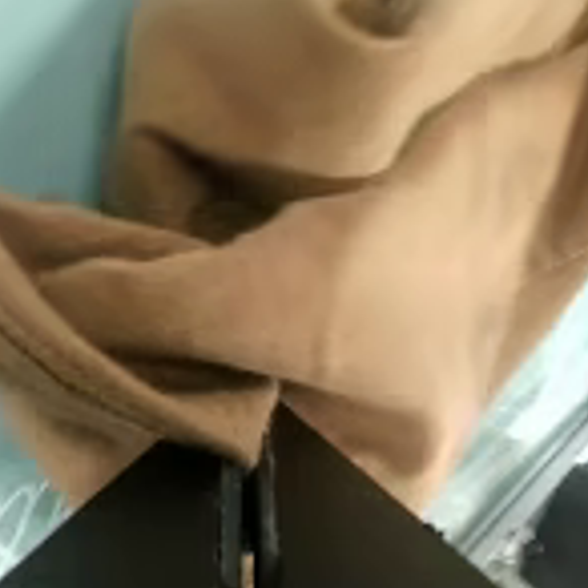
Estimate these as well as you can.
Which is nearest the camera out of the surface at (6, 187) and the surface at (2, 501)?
the surface at (6, 187)
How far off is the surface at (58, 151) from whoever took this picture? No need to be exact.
180 mm.
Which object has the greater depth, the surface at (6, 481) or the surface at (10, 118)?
The more distant is the surface at (6, 481).
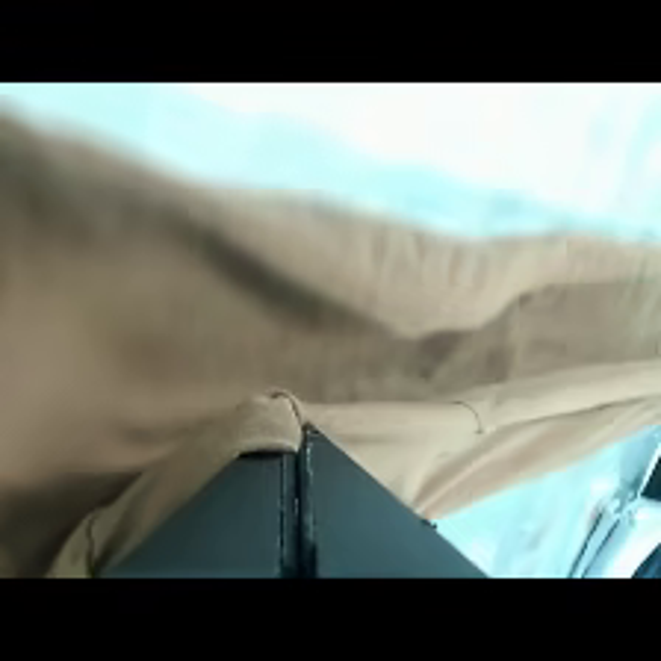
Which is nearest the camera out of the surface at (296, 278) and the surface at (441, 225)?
the surface at (296, 278)
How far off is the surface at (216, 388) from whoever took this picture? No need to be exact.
261 mm.
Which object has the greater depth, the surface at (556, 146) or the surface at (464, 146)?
The more distant is the surface at (556, 146).
